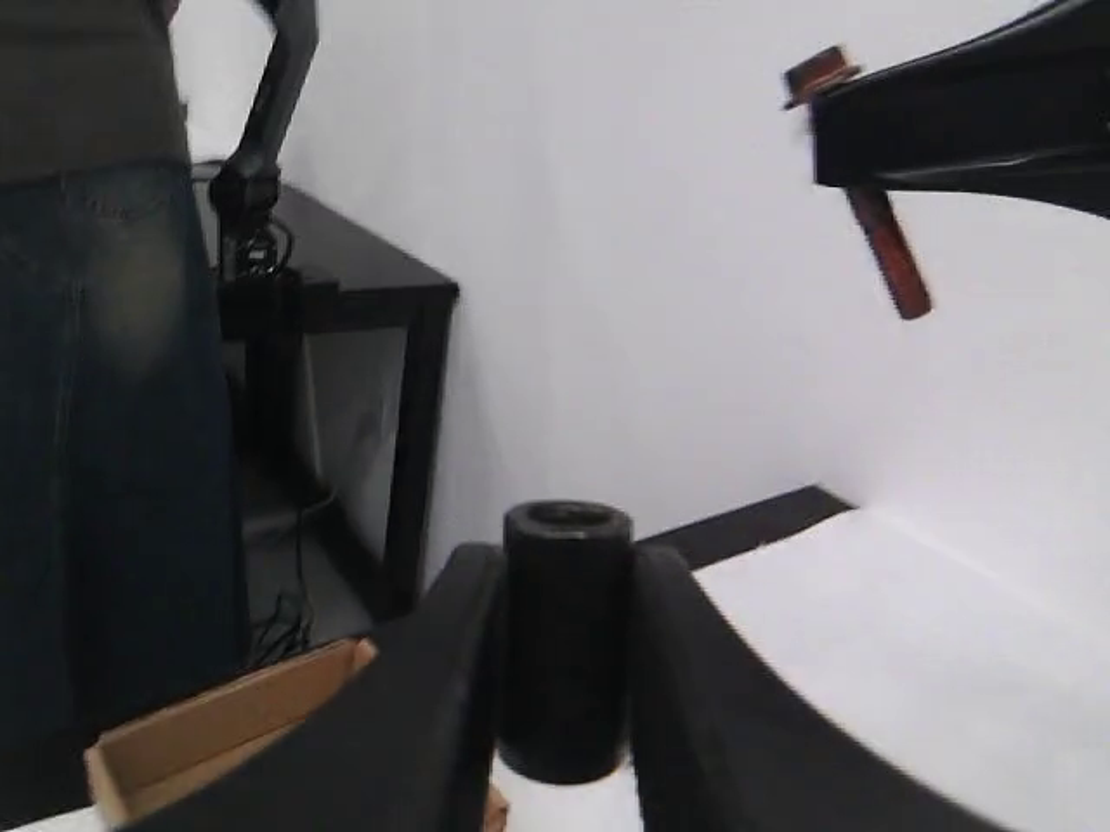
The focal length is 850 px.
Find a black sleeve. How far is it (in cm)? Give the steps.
Location: (566, 668)
Opposite edges: (563, 784), (570, 502)
Apparent span = sqrt((570 - 563)^2 + (784 - 502)^2) = 282 px
Physical span ≈ 3.6 cm
Depth = focal length * physical span / apparent span = 850 * 3.6 / 282 = 10.9 cm
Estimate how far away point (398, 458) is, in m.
1.553
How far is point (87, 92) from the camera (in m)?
0.842
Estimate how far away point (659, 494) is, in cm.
111.4
